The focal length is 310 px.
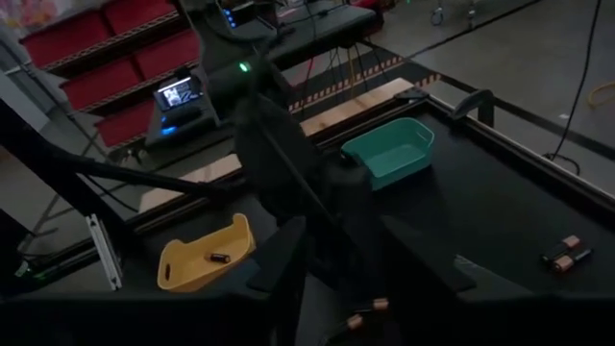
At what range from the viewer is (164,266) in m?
0.499

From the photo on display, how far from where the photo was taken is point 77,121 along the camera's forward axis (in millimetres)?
2339

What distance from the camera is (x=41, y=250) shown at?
231.3 cm

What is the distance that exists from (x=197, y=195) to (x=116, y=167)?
0.156 m

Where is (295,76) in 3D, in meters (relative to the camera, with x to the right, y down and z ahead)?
(-0.140, -0.942, 2.992)

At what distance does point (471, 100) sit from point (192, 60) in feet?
7.281

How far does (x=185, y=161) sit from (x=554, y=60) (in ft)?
9.073

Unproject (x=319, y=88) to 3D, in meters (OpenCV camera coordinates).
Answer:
(0.088, -0.793, 2.890)

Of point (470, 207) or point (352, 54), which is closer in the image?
point (470, 207)

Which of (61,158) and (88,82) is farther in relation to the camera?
(88,82)

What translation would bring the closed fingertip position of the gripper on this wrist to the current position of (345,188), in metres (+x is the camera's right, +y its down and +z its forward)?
(0.025, -0.004, 0.202)

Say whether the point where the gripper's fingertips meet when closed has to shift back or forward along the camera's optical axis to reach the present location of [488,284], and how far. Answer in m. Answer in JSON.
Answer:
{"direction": "back", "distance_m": 0.049}

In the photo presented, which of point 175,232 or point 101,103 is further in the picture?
point 101,103

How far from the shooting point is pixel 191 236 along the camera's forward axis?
618 mm

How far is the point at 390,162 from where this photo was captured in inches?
23.38

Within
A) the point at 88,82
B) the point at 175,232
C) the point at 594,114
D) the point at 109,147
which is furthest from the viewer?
the point at 109,147

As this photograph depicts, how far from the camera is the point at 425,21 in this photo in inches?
132.92

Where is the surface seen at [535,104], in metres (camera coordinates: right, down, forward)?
(1.346, -0.419, 1.840)

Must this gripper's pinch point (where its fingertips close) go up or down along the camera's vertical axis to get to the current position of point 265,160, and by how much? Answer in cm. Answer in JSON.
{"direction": "up", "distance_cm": 2.9}

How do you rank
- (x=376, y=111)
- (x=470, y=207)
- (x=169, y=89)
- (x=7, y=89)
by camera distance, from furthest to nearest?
(x=7, y=89) > (x=169, y=89) > (x=376, y=111) > (x=470, y=207)

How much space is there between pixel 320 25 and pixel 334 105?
1623 mm

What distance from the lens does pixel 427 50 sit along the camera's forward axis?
284.4 centimetres

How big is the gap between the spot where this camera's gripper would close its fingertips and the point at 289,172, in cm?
14.9

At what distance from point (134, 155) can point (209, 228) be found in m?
2.337

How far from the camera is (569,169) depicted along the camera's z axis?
143.3 centimetres

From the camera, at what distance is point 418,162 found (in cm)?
53.9

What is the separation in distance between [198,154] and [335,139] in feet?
6.544
